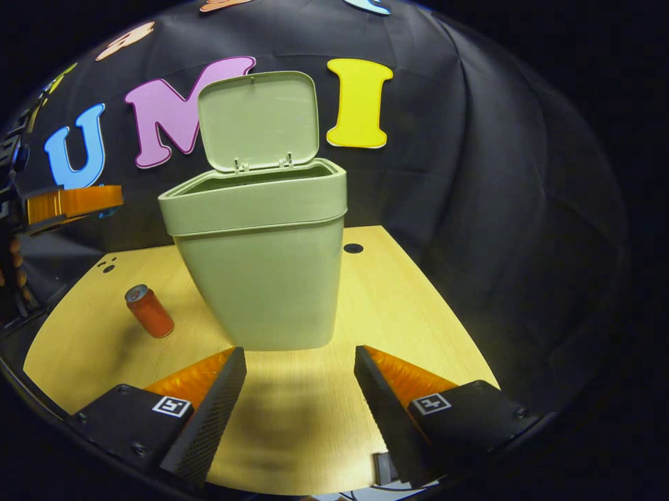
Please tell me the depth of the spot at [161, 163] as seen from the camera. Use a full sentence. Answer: The estimated depth of the spot at [161, 163] from the camera is 40.5 cm.
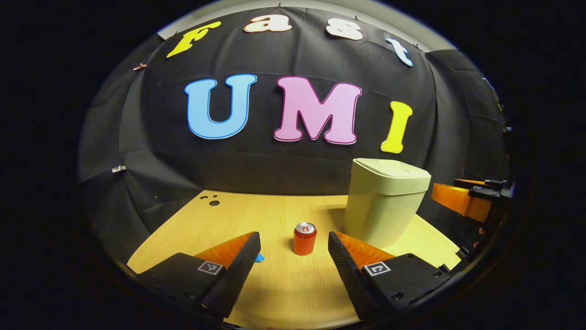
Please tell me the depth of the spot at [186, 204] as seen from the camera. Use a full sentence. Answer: The estimated depth of the spot at [186, 204] from the camera is 56.6 cm.
